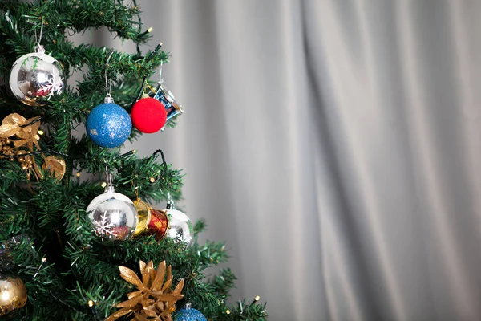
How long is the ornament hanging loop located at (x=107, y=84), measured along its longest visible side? The longest side of the ornament hanging loop located at (x=107, y=84) is approximately 6.8cm.
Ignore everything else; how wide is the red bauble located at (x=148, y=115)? The span of the red bauble located at (x=148, y=115) from edge to edge is 4.8cm.
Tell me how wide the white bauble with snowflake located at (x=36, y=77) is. The width across the white bauble with snowflake located at (x=36, y=77) works out to 6.8cm.
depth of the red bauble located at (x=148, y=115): In camera coordinates, the red bauble located at (x=148, y=115) has a depth of 91.9cm.
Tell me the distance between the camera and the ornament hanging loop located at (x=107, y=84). The camera sees the ornament hanging loop located at (x=107, y=84) at a depth of 91.5cm.
